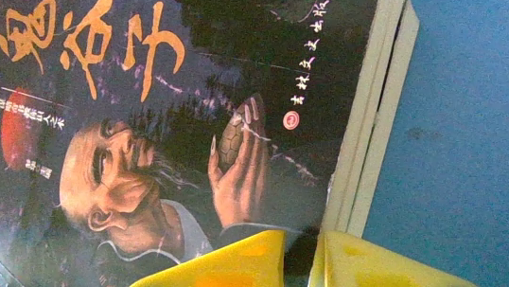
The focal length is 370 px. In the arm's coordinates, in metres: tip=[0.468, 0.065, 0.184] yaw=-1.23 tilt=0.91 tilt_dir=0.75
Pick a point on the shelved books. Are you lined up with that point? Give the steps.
Shelved books: at (189, 61)
Spot straight below the gripper: (305, 249)
Offset right in the image ≈ -0.038 m
Offset up in the image ≈ 0.057 m
Image right, in the arm's axes = (cos(yaw), sin(yaw)) = (cos(-1.23), sin(-1.23)) = (0.334, -0.942)
Image up, in the arm's axes = (-sin(yaw), cos(yaw)) = (0.942, 0.334)
Move = offset right × image right + offset up × image up = -0.038 × (0.334, -0.942) + 0.057 × (0.942, 0.334) = (0.041, 0.055) m
Goal = tip + move = (0.468, 0.065) + (0.041, 0.055) = (0.509, 0.120) m
Length of the move = √(0.041² + 0.055²) = 0.069 m
Lined up (within 0.02 m)? 0.069 ≥ 0.02, so no
